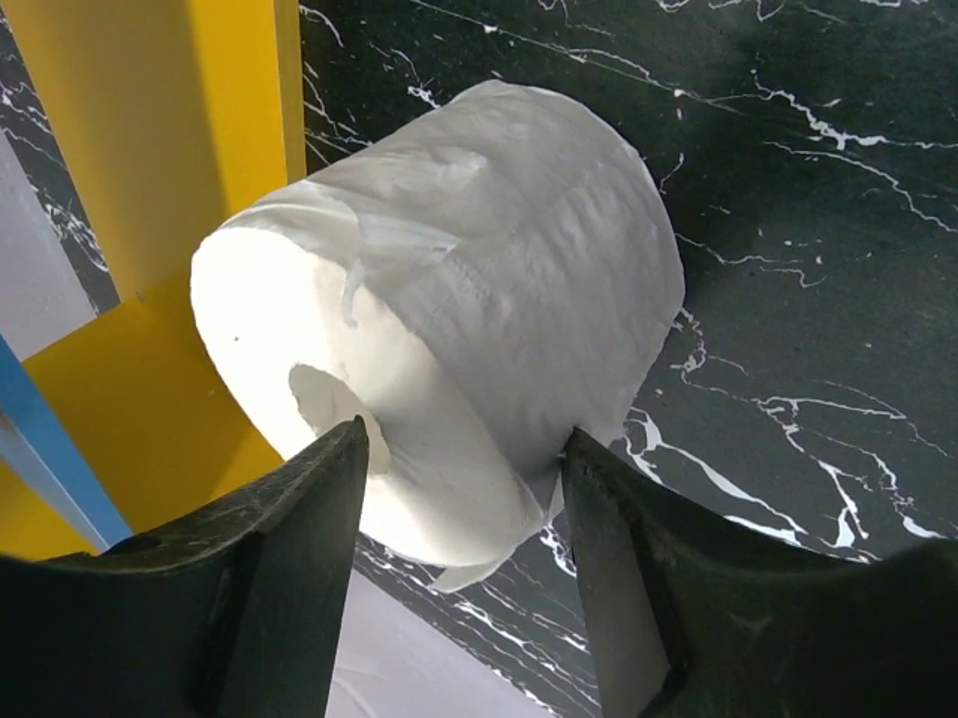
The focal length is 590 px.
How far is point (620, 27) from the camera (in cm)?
15.1
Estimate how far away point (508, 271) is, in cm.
12.4
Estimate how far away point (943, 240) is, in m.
0.14
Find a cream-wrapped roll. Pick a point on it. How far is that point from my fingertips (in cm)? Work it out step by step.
Where the fingertips would meet: at (460, 437), depth ≈ 14.9 cm
Cream-wrapped roll: at (467, 284), depth ≈ 11.8 cm
Forward = object depth − fingertip depth = 11.8 − 14.9 = -3.1 cm
Right of the fingertips ≈ 0.2 cm
Down from the fingertips ≈ -3.5 cm
Total distance = √(forward² + right² + down²) = √((-3.1)² + 0.2² + (-3.5)²) = 4.7 cm
